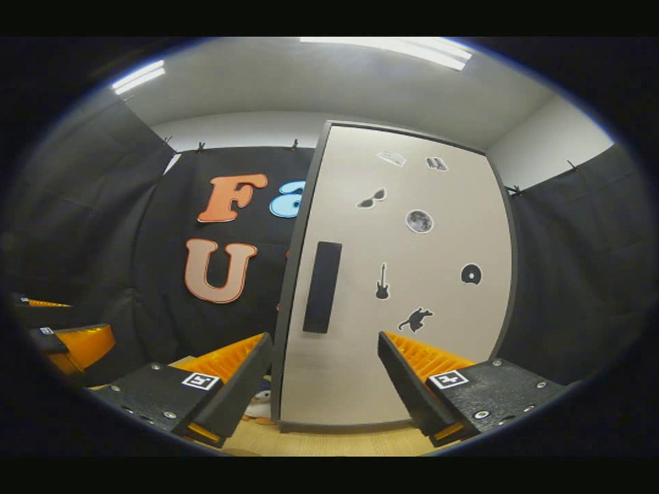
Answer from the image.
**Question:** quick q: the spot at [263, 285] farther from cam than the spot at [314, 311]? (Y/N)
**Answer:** Y

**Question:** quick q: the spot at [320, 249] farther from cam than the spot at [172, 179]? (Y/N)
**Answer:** N

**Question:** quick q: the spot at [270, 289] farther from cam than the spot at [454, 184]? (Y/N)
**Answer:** Y

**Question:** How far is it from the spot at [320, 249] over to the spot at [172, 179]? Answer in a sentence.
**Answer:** The 3D distance between the spot at [320, 249] and the spot at [172, 179] comes to 37.5 inches.

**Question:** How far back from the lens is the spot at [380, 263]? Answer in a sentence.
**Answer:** In this image, the depth of the spot at [380, 263] is roughly 11.9 inches.

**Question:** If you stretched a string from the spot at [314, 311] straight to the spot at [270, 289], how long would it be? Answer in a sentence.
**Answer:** The real-world distance between the spot at [314, 311] and the spot at [270, 289] is approximately 23.8 inches.

